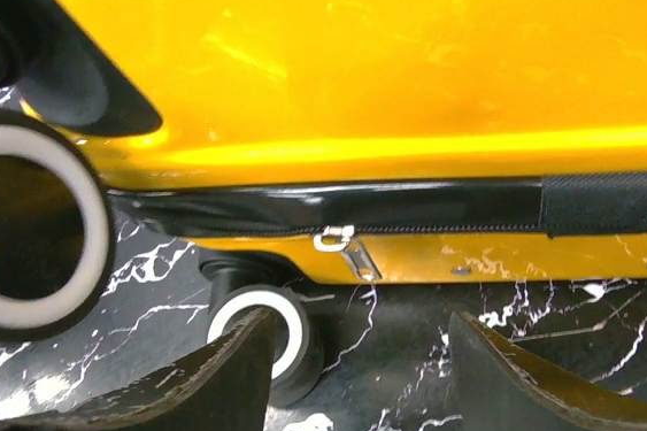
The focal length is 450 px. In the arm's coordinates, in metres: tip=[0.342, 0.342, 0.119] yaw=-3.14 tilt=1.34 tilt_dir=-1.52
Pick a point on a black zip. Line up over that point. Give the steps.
Black zip: pixel (452, 205)
Going straight down, the gripper lands at: (401, 386)
Gap right in the picture: about 0.034 m
Gap up in the picture: about 0.028 m
Picture right, in the arm's axes = (cos(yaw), sin(yaw)) = (cos(-3.14), sin(-3.14)) = (-1.000, -0.002)
Picture up, in the arm's axes = (-sin(yaw), cos(yaw)) = (0.002, -1.000)
Move = gap right * picture right + gap up * picture up = 0.034 * (-1.000, -0.002) + 0.028 * (0.002, -1.000) = (-0.034, -0.028) m
Target = tip + move = (0.342, 0.342) + (-0.034, -0.028) = (0.308, 0.314) m
Distance to move = sqrt((-0.034)^2 + (-0.028)^2) = 0.044 m
Lined up already (within 0.02 m)? 0.044 >= 0.02, so no
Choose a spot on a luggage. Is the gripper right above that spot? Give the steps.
Luggage: pixel (371, 89)
Going straight down, the gripper lands at: (401, 386)
Gap right in the picture: about 0.017 m (measured parallel to the ground, though from here the point appears left of the landing spot)
Gap up in the picture: about 0.039 m
Picture right, in the arm's axes = (cos(yaw), sin(yaw)) = (cos(-3.14), sin(-3.14)) = (-1.000, -0.002)
Picture up, in the arm's axes = (-sin(yaw), cos(yaw)) = (0.002, -1.000)
Move = gap right * picture right + gap up * picture up = 0.017 * (-1.000, -0.002) + 0.039 * (0.002, -1.000) = (-0.017, -0.039) m
Target = tip + move = (0.342, 0.342) + (-0.017, -0.039) = (0.325, 0.303) m
Distance to move = sqrt((-0.017)^2 + (-0.039)^2) = 0.043 m
Lined up (within 0.02 m)? 0.043 >= 0.02, so no
